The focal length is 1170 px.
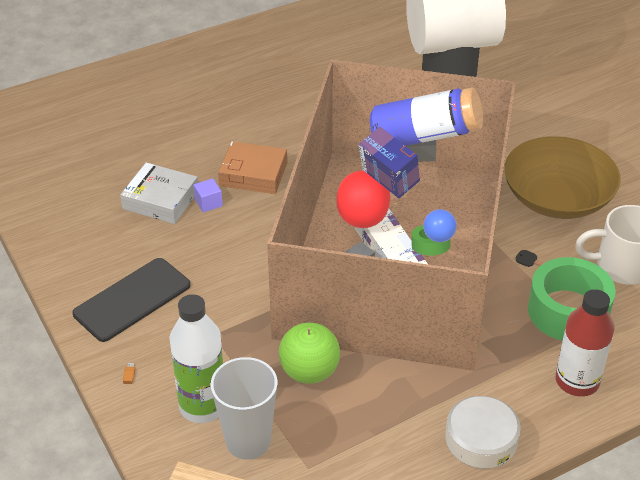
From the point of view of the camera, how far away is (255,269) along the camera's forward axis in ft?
5.209

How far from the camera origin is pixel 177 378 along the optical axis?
53.59 inches

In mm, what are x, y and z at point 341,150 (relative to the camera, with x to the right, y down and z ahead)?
(32, -134, 1751)

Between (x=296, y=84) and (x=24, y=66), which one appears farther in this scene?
(x=24, y=66)

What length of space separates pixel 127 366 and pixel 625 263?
660 mm

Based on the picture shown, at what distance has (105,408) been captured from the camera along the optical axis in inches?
55.81

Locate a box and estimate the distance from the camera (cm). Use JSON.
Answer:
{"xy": [253, 167], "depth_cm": 169.8}

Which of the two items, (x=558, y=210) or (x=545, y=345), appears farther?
(x=558, y=210)

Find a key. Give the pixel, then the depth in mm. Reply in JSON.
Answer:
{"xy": [527, 258], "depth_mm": 1598}

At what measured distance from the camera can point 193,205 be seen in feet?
5.513

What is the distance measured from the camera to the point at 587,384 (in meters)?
1.414

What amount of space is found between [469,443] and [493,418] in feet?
0.155

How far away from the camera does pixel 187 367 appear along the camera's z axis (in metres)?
1.331

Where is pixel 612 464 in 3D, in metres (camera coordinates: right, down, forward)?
(0.574, 0.441, 2.296)

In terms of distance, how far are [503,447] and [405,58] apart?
2.668 feet

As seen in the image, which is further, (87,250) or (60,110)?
(60,110)

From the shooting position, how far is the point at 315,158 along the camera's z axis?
1612 millimetres

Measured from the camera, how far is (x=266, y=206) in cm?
167.9

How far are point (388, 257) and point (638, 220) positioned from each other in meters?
0.345
